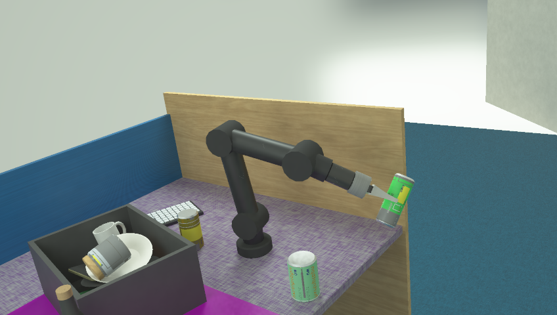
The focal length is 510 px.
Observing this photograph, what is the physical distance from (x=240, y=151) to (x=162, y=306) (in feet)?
1.465

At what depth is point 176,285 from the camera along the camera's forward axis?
1.250 m

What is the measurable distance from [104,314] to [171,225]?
2.096 ft

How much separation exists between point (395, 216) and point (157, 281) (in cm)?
60.7

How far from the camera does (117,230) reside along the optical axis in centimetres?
154.2

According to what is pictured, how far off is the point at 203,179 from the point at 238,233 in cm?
67.1

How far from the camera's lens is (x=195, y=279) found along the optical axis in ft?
4.213

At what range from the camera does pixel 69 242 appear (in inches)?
57.20

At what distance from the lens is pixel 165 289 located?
123.2 cm

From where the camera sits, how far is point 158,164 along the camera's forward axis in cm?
209.7

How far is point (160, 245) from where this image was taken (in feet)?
4.668

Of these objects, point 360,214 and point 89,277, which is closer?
point 89,277

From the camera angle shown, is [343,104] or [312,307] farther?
[343,104]

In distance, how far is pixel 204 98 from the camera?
76.65 inches

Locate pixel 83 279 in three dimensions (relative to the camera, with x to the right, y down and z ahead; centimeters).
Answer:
(-51.9, 32.6, 134.8)

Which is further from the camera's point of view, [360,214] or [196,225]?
[360,214]

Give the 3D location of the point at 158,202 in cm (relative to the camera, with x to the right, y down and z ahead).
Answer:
(-46.8, 17.6, 197.7)
